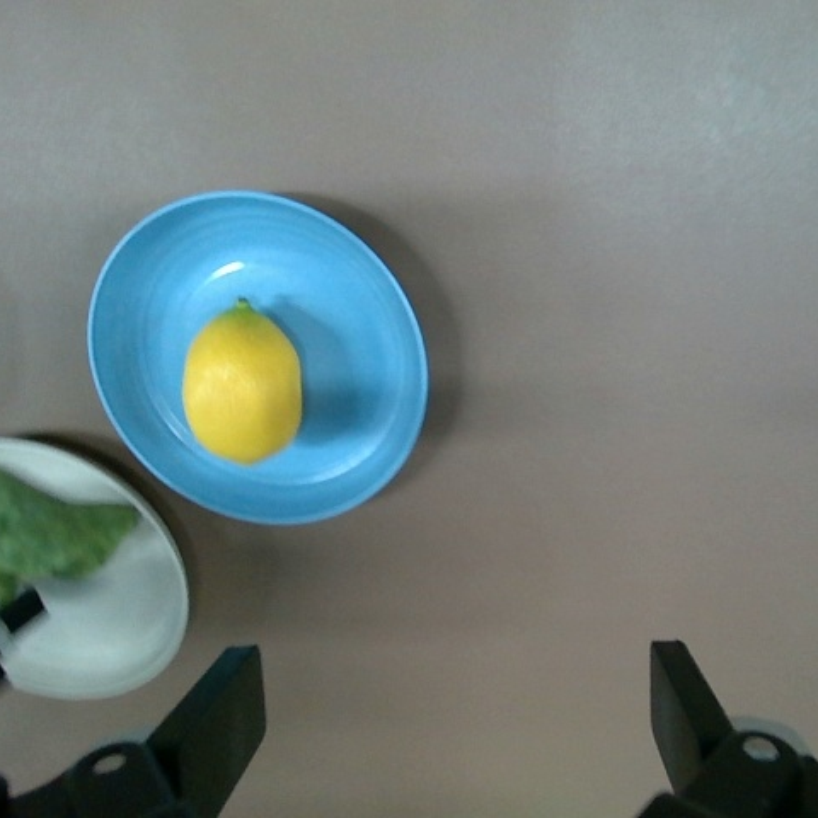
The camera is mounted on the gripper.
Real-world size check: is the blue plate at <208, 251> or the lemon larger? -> the blue plate
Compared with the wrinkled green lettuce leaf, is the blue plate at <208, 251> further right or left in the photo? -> right
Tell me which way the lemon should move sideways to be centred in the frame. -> right
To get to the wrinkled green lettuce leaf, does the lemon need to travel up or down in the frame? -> down
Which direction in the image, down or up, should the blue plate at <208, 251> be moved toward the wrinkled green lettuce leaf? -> down
